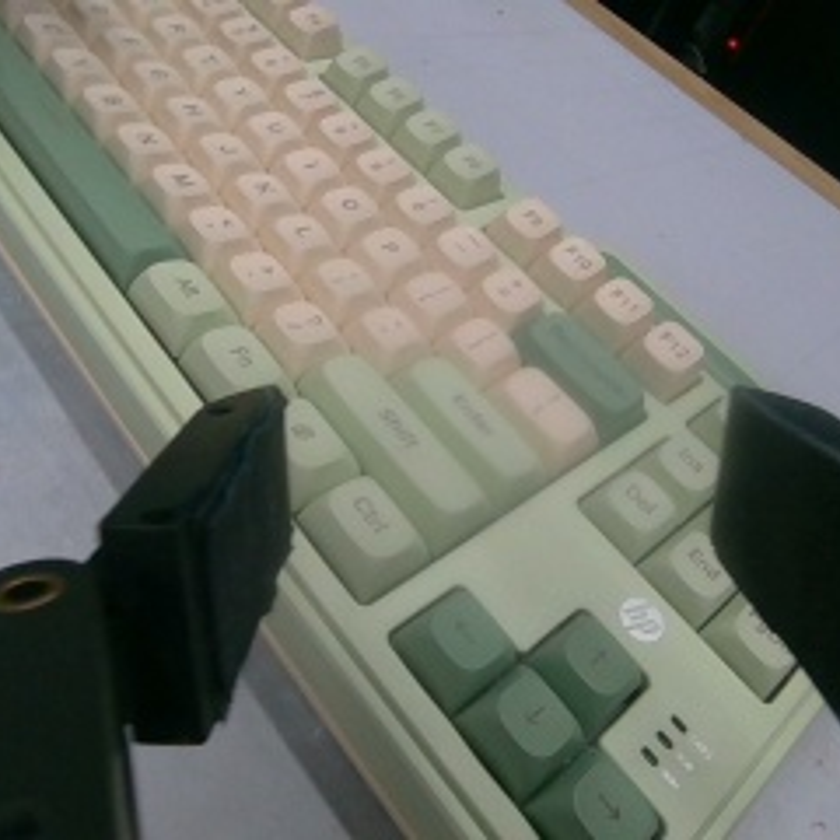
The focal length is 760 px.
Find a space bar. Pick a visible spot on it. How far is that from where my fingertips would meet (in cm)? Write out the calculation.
Where the fingertips would meet: pixel (503, 464), depth ~ 11.2 cm
Space bar: pixel (127, 236), depth ~ 18.0 cm
Ahead = object depth - fingertip depth = 18.0 - 11.2 = 6.8 cm
Right of the fingertips ~ -8.3 cm
Down from the fingertips ~ -5.0 cm
Straight-line distance = sqrt(ahead**2 + right**2 + down**2) = sqrt(6.8**2 + (-8.3)**2 + (-5.0)**2) = 11.8 cm
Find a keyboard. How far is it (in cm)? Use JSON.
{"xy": [260, 229], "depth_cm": 20.1}
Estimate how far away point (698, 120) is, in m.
0.43
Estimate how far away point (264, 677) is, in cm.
15.2
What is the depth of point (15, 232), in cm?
18.5
